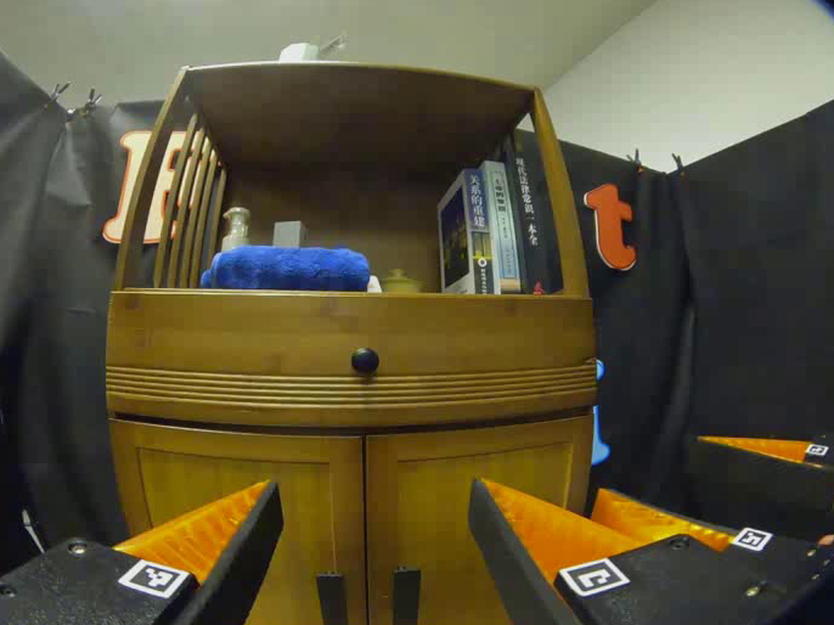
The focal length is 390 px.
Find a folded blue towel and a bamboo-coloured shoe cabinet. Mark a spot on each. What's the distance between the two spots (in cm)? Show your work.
Folded blue towel: at (287, 268), depth ≈ 40.6 cm
Bamboo-coloured shoe cabinet: at (351, 370), depth ≈ 36.3 cm
Gap across the image ≈ 13.5 cm
Depth gap = 40.6 - 36.3 = 4.3 cm
Straight-line distance = sqrt(gap across the image^2 + depth gap^2) = sqrt(13.5^2 + 4.3^2) = 14.2 cm
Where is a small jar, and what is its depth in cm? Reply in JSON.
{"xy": [236, 225], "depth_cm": 62.2}
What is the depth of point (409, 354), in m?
0.37
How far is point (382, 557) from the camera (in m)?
0.35
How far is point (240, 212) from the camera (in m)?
0.63
